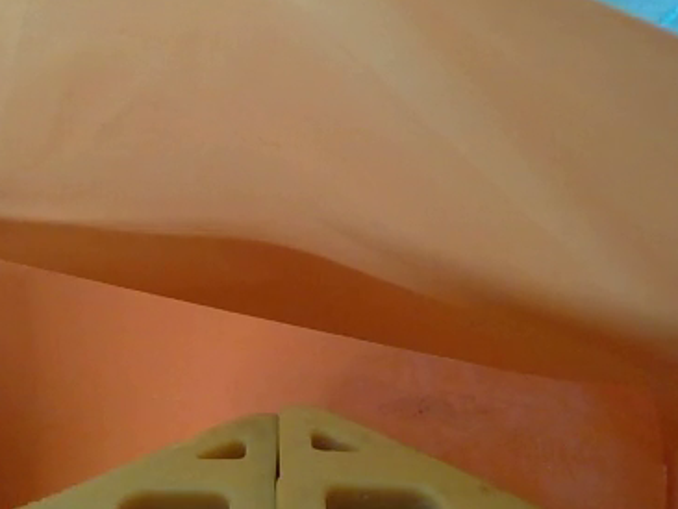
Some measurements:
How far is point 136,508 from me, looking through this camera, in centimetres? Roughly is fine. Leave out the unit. 7
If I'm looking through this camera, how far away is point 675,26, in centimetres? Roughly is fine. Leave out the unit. 26
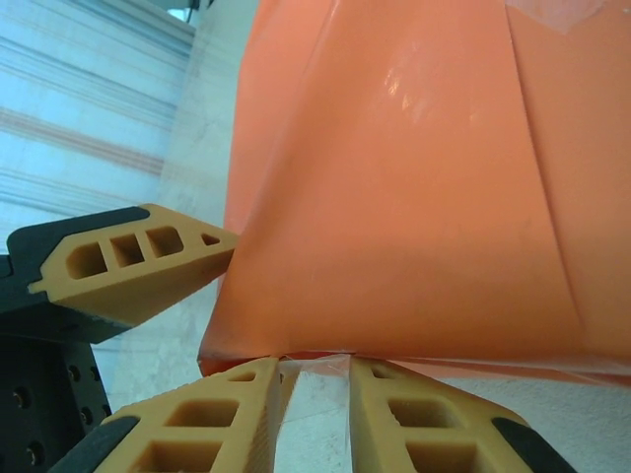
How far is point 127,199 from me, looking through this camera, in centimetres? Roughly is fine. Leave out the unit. 67
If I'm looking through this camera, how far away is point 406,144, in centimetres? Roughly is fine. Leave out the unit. 8
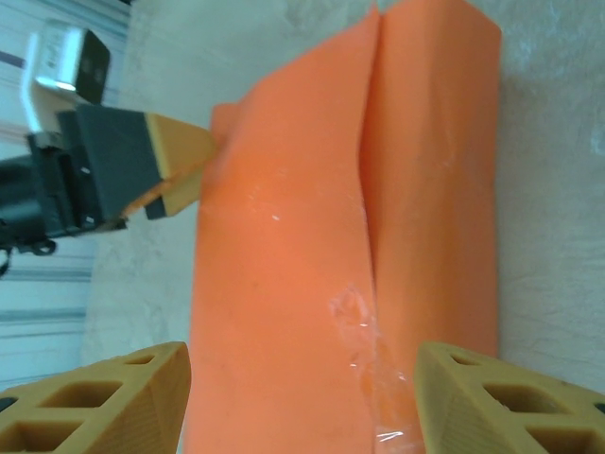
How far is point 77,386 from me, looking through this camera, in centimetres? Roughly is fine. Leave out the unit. 7
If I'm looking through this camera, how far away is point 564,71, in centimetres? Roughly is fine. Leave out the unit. 16
